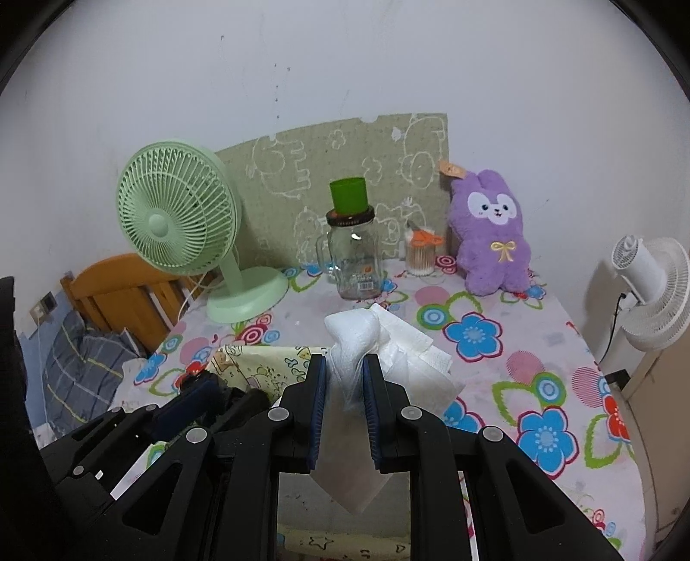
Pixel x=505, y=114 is 28 centimeters above the work surface.
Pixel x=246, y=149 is 27 centimeters above the work surface.
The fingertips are 15 centimeters off the work surface.
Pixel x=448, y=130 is 25 centimeters above the work surface.
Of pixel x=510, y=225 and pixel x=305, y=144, pixel x=510, y=225 is lower.
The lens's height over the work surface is 25 centimeters.
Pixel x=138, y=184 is 27 centimeters above the work surface.
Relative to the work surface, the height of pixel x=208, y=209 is 20 centimeters.
